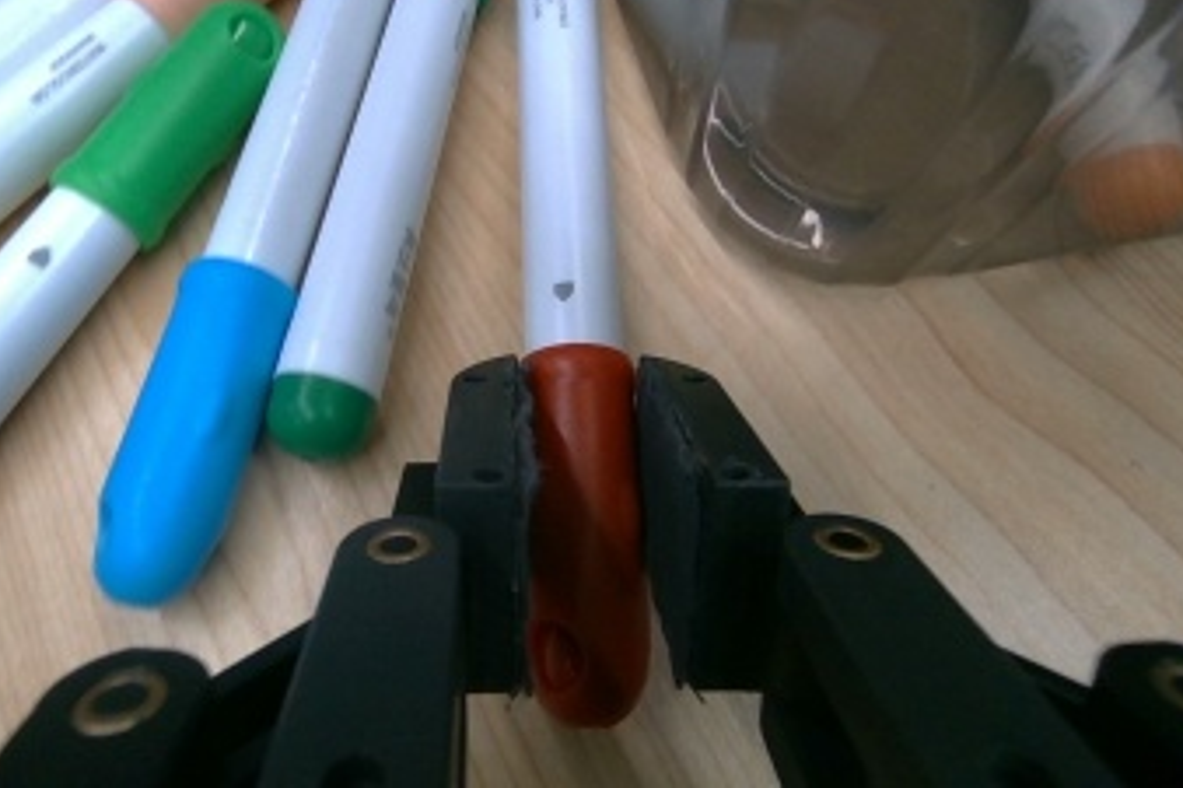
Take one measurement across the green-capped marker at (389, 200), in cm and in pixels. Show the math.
Physical span ≈ 1.4 cm
Endpoints: (335, 185), (426, 211)
Apparent span = √((426 - 335)² + (211 - 185)²) = 95 px
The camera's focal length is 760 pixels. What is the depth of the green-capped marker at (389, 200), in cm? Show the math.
Distance from the camera = focal length × physical span / apparent span = 760 × 1.4 / 95 = 11.2 cm
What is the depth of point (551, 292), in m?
0.097
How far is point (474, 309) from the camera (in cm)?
12.4
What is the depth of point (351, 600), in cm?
6.3
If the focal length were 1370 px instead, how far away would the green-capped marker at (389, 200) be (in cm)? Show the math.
Distance from the camera = focal length × physical span / apparent span = 1370 × 1.4 / 95 = 20.2 cm
